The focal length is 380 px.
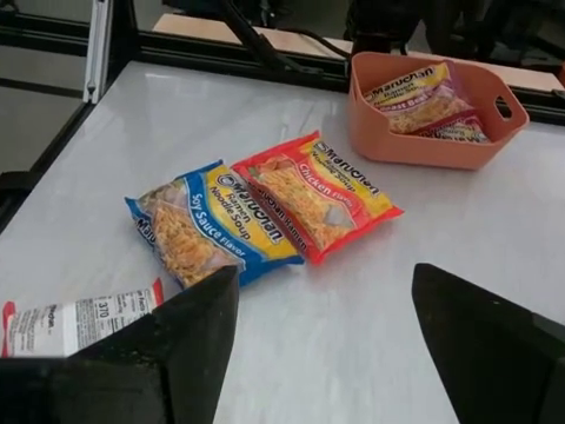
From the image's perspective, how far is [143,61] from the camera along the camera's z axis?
575mm

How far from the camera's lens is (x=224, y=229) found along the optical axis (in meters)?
0.337

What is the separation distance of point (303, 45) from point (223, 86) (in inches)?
7.66

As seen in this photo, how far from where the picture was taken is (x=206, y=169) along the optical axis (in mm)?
386

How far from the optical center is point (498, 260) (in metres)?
0.389

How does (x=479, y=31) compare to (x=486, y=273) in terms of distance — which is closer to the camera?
(x=486, y=273)

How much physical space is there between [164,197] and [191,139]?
0.139 metres

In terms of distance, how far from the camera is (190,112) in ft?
1.648

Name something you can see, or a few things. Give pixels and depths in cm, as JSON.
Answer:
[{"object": "blue packet", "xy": [204, 224], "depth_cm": 33.7}, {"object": "face-down packet", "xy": [74, 320], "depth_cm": 26.0}, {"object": "red packet", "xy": [314, 193], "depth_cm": 37.7}]

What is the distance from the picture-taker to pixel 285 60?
0.576 meters

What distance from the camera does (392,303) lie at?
0.343 metres

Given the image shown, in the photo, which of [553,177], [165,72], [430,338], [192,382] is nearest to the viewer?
[192,382]

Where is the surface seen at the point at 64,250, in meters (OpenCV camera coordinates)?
(-0.195, 0.034, 0.341)

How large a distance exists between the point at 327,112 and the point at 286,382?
0.372 meters

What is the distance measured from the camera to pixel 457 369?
8.2 cm

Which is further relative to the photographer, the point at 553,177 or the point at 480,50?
the point at 480,50

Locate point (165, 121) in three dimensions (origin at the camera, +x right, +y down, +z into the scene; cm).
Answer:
(-14.8, -11.4, 48.3)

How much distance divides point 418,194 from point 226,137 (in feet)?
0.791
